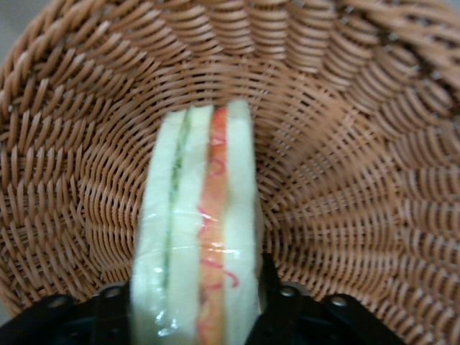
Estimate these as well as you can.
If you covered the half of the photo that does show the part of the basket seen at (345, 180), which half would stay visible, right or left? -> left
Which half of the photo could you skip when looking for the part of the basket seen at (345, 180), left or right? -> left
